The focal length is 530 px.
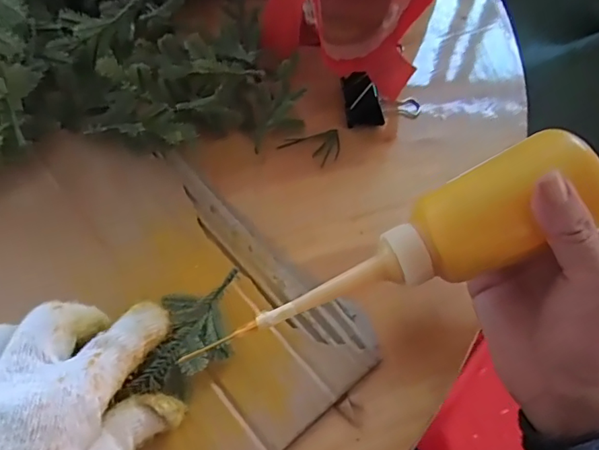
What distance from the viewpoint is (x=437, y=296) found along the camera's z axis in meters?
0.326

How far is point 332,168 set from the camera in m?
0.380

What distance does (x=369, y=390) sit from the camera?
0.298 meters

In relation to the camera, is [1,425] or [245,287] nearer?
[1,425]

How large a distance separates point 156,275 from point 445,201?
17.2 cm

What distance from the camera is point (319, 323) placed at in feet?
1.010

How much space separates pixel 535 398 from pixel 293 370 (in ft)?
0.408

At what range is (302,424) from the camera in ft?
0.909

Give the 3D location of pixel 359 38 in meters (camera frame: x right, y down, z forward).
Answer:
(0.051, -0.161, 0.458)

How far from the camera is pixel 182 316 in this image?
29.4cm

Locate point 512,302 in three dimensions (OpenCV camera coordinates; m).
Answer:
(0.110, 0.040, 0.276)

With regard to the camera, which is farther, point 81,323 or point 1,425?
point 81,323

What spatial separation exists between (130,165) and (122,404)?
164mm

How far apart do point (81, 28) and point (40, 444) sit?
0.260 meters

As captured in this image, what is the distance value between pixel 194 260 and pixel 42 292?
87 mm

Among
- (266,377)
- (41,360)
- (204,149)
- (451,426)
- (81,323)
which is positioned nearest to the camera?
(41,360)

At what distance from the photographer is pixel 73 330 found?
249 millimetres

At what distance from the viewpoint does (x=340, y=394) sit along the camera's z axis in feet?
0.947

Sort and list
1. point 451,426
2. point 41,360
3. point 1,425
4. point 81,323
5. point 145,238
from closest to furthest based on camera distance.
1. point 1,425
2. point 41,360
3. point 81,323
4. point 145,238
5. point 451,426

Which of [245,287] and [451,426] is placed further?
[451,426]

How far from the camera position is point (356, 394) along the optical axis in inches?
11.59

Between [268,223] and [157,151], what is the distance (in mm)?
92

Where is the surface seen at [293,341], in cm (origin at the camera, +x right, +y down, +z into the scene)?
(-0.4, 6.6, 30.0)
